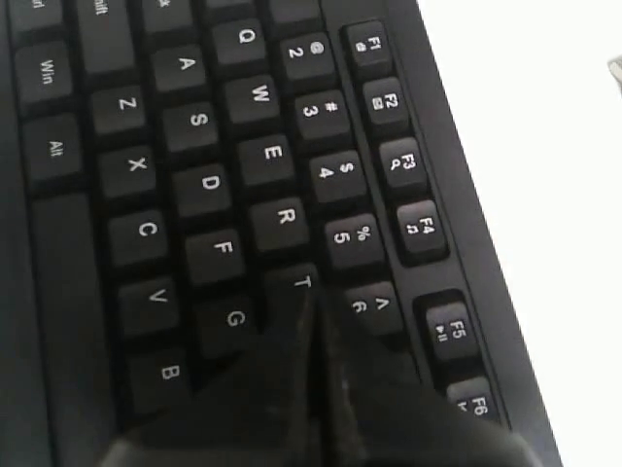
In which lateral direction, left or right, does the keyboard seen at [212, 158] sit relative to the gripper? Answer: left
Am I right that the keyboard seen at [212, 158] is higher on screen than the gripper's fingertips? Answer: yes
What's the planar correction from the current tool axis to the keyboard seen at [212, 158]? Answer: 0.029 meters to the left; 0.041 meters up
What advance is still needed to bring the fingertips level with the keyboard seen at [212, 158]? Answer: 0.032 meters
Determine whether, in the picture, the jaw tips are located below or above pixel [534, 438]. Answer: above
